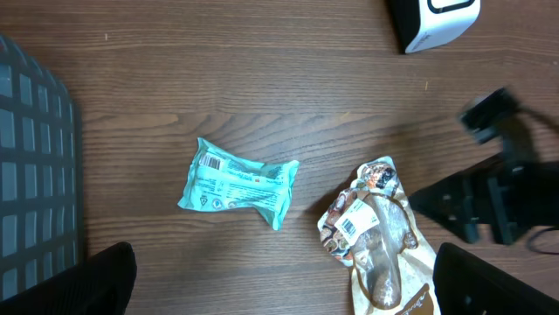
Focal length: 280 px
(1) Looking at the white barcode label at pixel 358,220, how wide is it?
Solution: 5 centimetres
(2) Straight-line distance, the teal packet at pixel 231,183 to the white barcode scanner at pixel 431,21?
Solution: 31 centimetres
